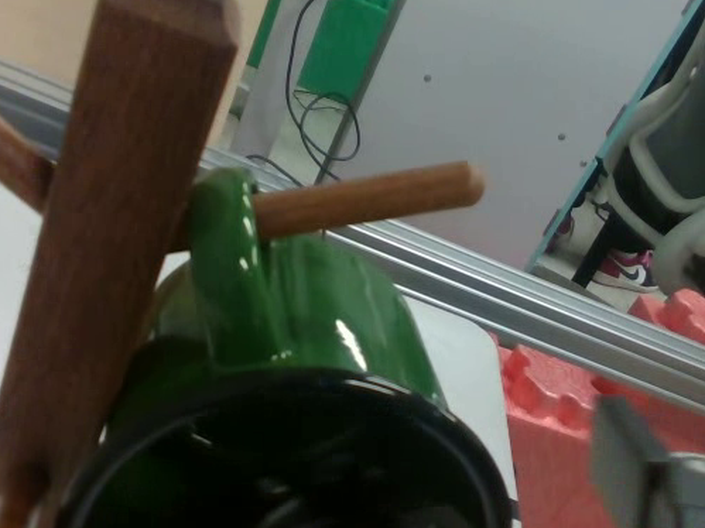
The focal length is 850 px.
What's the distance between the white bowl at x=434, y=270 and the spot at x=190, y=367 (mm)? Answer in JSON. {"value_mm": null}
What's the camera depth reading for the spot at x=349, y=249 (mm)? Answer in JSON. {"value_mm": 887}
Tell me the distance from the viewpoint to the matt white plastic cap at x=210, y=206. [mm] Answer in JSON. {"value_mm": null}
Find the distance between the peg at x=369, y=196 and the camera. [mm] Answer in JSON. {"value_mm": 159}
